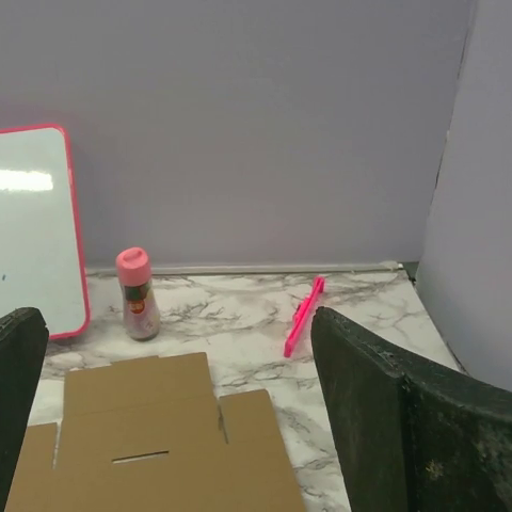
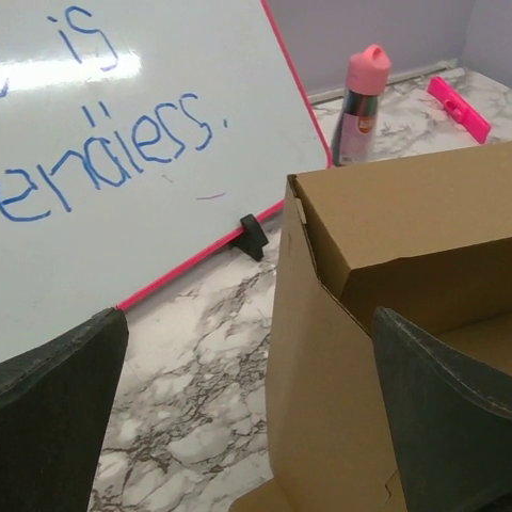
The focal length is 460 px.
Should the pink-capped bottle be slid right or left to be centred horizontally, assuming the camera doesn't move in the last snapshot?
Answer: Left
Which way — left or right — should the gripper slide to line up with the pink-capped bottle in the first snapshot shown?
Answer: Left
